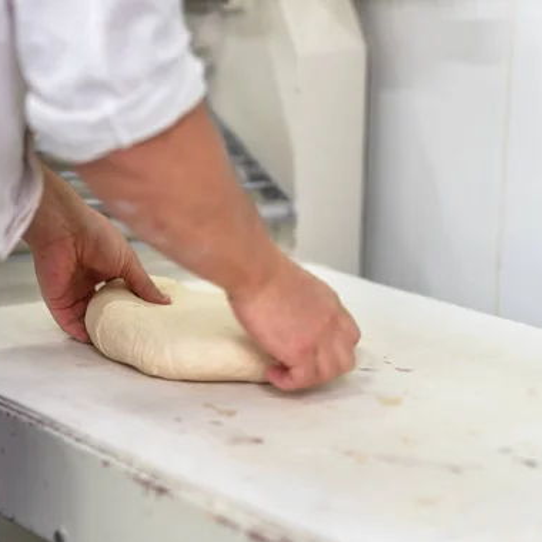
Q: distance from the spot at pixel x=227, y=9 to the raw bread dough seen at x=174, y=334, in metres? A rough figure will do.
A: ~0.85 metres
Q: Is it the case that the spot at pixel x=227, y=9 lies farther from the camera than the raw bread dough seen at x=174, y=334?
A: yes
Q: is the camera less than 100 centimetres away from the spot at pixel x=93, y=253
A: no
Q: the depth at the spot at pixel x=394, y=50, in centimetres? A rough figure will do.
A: ~238 centimetres
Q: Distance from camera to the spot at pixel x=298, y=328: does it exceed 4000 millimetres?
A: no
